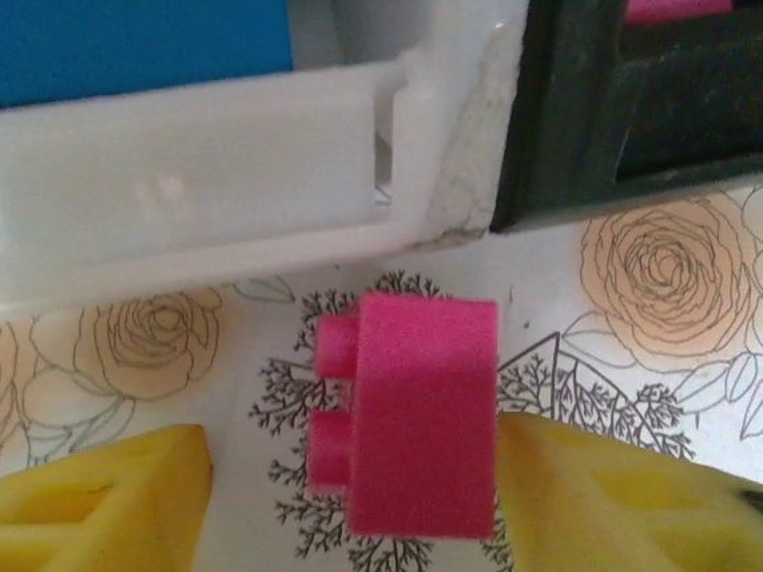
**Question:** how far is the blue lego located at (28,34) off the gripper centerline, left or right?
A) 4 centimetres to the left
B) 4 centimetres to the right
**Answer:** A

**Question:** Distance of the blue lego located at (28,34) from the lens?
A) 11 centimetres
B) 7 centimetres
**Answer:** B

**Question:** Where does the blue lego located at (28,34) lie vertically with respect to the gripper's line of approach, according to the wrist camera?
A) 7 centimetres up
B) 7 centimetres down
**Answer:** A

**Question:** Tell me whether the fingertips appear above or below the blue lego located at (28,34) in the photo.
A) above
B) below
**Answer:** B

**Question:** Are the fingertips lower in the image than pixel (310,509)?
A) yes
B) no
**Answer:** B

